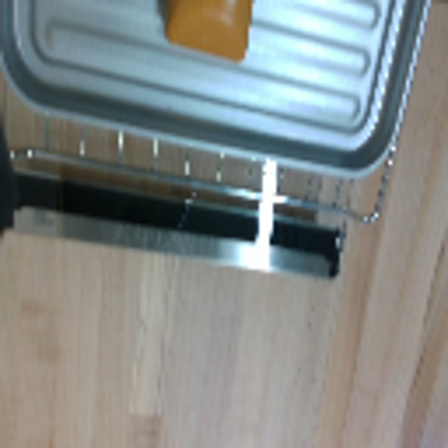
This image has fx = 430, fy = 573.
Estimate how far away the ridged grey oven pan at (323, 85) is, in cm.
31.4
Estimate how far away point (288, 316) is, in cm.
43.4
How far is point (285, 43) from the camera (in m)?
0.325
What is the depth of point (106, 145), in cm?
36.3
